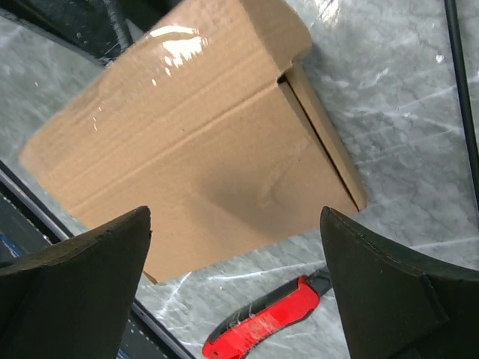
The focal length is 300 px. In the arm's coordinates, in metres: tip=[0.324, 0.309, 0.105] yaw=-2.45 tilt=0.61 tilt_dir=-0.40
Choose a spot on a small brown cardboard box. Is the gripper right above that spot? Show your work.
Small brown cardboard box: pixel (190, 130)
Where the gripper would land: (251, 194)
Error right in the image ≈ -0.029 m
Error up in the image ≈ 0.039 m
Image right, in the arm's axes = (cos(yaw), sin(yaw)) = (cos(-2.45), sin(-2.45)) = (-0.770, -0.638)
Image up, in the arm's axes = (-sin(yaw), cos(yaw)) = (0.638, -0.770)
Move = error right × image right + error up × image up = -0.029 × (-0.770, -0.638) + 0.039 × (0.638, -0.770) = (0.047, -0.012) m
Goal = tip + move = (0.324, 0.309) + (0.047, -0.012) = (0.371, 0.297) m
Distance to move = √(0.047² + (-0.012)²) = 0.049 m
Lined up (within 0.02 m)? 0.049 ≥ 0.02, so no
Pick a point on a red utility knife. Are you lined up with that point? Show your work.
Red utility knife: pixel (290, 303)
Where the gripper would land: (251, 194)
Error right in the image ≈ 0.021 m
Error up in the image ≈ -0.117 m
Image right, in the arm's axes = (cos(yaw), sin(yaw)) = (cos(-2.45), sin(-2.45)) = (-0.770, -0.638)
Image up, in the arm's axes = (-sin(yaw), cos(yaw)) = (0.638, -0.770)
Move = error right × image right + error up × image up = 0.021 × (-0.770, -0.638) + (-0.117) × (0.638, -0.770) = (-0.091, 0.077) m
Goal = tip + move = (0.324, 0.309) + (-0.091, 0.077) = (0.233, 0.386) m
Distance to move = √((-0.091)² + 0.077²) = 0.119 m
Lined up (within 0.02 m)? 0.119 ≥ 0.02, so no
